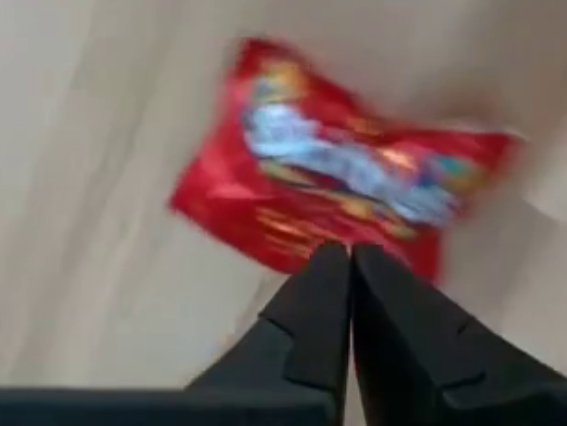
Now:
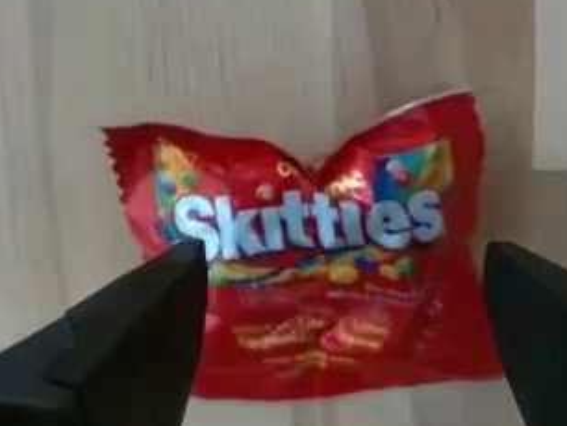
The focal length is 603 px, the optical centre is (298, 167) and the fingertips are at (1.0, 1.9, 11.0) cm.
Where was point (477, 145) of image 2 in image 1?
[499, 172]
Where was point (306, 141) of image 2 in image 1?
[382, 100]
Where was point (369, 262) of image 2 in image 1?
[378, 213]
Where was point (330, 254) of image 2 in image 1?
[354, 195]
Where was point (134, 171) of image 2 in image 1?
[248, 69]
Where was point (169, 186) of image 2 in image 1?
[267, 89]
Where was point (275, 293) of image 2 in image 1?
[300, 198]
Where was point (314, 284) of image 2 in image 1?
[330, 206]
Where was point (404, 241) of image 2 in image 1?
[411, 212]
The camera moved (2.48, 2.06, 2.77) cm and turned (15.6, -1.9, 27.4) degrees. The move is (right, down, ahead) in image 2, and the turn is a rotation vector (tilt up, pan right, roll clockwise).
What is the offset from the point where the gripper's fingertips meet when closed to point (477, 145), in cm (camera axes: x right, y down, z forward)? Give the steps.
Same point in image 1: (499, 172)
Lens distortion: small
With the camera's turn undone = (499, 172) rotated by (-15.6, 1.9, -27.4) degrees = (543, 232)
Parallax in y = 232 - 145 = 87 px
Pixels from centre = 232 - 167 = 65 px
Depth = (focal length * move down - pixels from centre * move ahead) / parallax = (603 * 2.06 - 65 * 2.77) / 87 = (1242.18 - 180.05) / 87 = 1062.13 / 87 = 12.2 cm
Right of the camera = (x - centre x) * depth / focal length = (477 - 298) * 12.2 / 603 = 3.6 cm
Down from the camera = (y - centre y) * depth / focal length = (145 - 167) * 12.2 / 603 = -0.4 cm
Offset = (right, down, depth) - fingertips = (3.6, -0.4, 12.2) - (1.0, 1.9, 11.0) = (2.6, -2.3, 1.2) cm
Between the fingers? no
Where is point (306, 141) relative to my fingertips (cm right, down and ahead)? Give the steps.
Same point in image 1: (382, 100)
Lens distortion: small
With the camera's turn undone = (382, 100) rotated by (-15.6, 1.9, -27.4) degrees = (400, 223)
Parallax in x = 400 - 306 = 94 px
Pixels from centre = 400 - 298 = 102 px
Depth = (focal length * move right - pixels from centre * move ahead) / parallax = (603 * 2.48 - 102 * 2.77) / 94 = (1495.44 - 282.54) / 94 = 1212.9 / 94 = 12.9 cm
Right of the camera = (x - centre x) * depth / focal length = (306 - 298) * 12.9 / 603 = 0.2 cm
Down from the camera = (y - centre y) * depth / focal length = (141 - 167) * 12.9 / 603 = -0.6 cm
Offset = (right, down, depth) - fingertips = (0.2, -0.6, 12.9) - (1.0, 1.9, 11.0) = (-0.8, -2.5, 1.9) cm
Between the fingers? no
